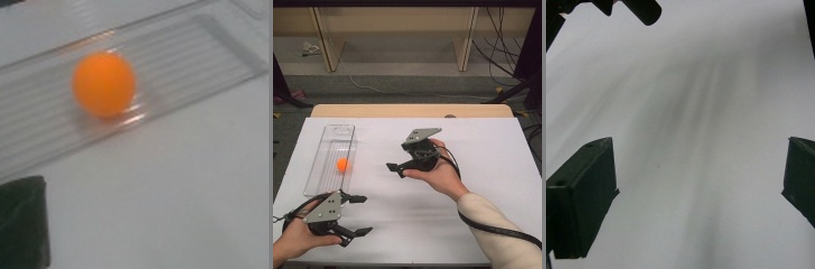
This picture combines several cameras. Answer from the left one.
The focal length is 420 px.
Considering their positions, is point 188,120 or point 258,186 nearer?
point 258,186

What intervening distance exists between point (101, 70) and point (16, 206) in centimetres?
16.7

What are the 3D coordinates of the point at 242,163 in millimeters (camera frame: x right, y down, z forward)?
(65, 17, 248)

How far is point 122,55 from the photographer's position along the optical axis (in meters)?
0.241

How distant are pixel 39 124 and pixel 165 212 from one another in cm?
8.9

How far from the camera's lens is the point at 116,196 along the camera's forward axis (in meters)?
0.241

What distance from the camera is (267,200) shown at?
227 millimetres

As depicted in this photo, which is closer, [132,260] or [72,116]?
[132,260]

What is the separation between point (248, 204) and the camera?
227 millimetres

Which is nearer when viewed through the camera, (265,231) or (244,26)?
(265,231)

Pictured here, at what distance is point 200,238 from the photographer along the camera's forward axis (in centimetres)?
21.5

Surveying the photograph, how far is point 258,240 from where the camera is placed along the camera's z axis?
0.211m

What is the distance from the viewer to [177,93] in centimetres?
27.7

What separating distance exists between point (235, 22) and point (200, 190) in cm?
10.5

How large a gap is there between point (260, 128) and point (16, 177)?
0.155m

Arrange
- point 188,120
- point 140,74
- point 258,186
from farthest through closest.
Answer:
point 188,120
point 140,74
point 258,186

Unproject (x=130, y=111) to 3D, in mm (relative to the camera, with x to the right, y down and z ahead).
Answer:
(-2, -14, 271)

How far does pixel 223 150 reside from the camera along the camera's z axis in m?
0.257

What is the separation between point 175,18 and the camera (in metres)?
0.239

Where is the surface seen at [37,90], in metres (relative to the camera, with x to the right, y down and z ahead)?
(-0.051, -0.023, 0.233)

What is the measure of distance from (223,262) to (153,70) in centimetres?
12.0

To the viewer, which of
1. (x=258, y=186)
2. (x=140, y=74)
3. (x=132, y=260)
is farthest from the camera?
(x=140, y=74)

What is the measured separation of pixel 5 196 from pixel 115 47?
0.530ft
